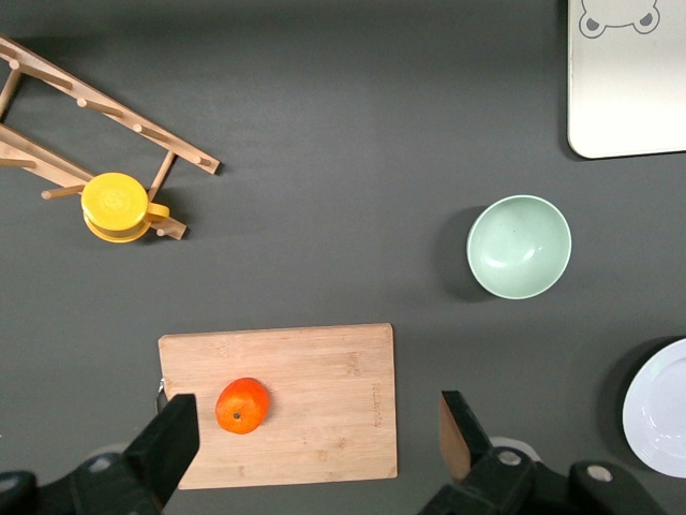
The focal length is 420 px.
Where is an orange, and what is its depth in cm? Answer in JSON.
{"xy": [243, 403], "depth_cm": 54.5}
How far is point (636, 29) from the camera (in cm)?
54.0
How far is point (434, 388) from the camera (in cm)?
61.4
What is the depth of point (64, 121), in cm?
54.9
